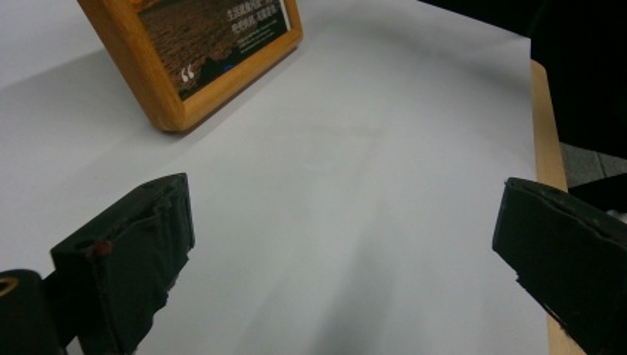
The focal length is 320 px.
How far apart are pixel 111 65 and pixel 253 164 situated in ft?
0.463

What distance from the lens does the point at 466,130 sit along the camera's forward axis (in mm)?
258

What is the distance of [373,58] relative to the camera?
1.040 ft

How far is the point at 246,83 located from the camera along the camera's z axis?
236mm

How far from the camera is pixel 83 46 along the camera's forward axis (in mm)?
243

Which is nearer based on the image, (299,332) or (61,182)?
(299,332)

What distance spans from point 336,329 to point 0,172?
0.587 feet

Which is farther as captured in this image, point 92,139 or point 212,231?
point 92,139

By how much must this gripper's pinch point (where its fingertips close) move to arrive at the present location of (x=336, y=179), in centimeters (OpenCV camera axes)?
(0.4, -0.6, 8.2)

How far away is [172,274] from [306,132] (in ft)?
0.514

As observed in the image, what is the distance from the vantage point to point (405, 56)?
1.088 feet

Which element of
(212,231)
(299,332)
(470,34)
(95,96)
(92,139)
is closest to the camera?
(299,332)

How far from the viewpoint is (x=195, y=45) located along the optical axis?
0.638 feet

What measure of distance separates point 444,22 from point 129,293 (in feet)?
1.560

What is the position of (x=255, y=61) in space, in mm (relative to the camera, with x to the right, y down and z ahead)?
(-44, -87, 240)

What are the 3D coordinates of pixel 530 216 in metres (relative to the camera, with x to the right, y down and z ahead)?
(0.051, 0.009, 0.076)

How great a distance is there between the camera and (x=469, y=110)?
282mm

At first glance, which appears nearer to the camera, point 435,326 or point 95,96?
point 435,326

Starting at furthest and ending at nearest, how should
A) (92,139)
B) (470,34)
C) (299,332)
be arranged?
(470,34) > (92,139) > (299,332)

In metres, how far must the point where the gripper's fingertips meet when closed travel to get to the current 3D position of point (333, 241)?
0.058

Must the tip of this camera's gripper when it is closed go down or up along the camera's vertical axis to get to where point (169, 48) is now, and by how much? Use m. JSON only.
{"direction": "up", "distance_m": 0.080}

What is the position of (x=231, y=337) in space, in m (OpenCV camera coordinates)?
(-0.033, 0.063, 0.126)

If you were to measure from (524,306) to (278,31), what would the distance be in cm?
25.3

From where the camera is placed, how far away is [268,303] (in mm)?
138

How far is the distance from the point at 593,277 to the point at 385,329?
3.65 inches

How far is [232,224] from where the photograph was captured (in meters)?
0.162

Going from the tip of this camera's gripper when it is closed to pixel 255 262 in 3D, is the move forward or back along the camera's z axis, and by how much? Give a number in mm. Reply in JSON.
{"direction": "forward", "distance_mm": 36}
